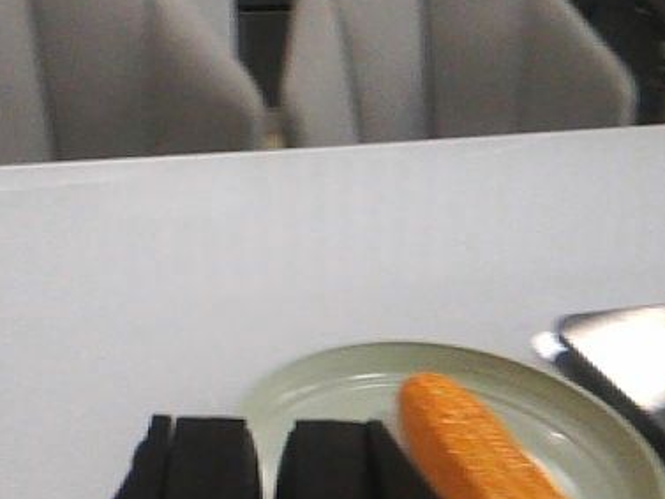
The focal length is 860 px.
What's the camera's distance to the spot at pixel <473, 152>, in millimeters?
914 mm.
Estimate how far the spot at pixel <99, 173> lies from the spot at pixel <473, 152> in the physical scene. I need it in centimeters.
38.1 cm.
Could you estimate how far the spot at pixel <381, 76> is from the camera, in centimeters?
121.7 cm.
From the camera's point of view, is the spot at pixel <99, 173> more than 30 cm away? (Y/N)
Y.
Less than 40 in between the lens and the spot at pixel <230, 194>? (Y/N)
Y.
